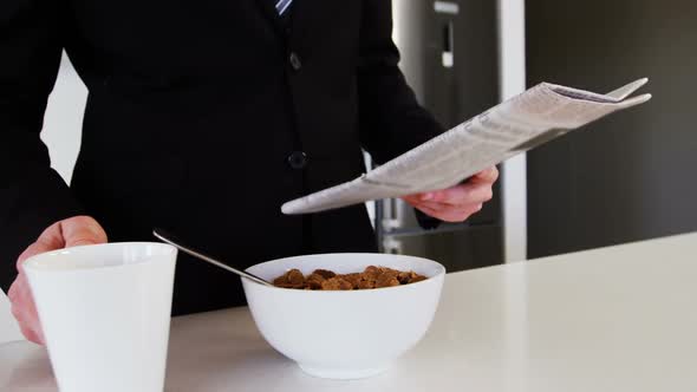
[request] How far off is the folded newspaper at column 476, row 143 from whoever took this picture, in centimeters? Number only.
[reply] 72.2
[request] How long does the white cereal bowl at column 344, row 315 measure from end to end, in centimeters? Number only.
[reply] 14.2
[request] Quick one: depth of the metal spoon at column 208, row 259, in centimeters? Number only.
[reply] 80.6
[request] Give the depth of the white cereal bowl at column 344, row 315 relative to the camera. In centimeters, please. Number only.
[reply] 77.5
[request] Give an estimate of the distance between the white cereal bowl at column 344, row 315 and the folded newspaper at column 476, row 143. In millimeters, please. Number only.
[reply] 171
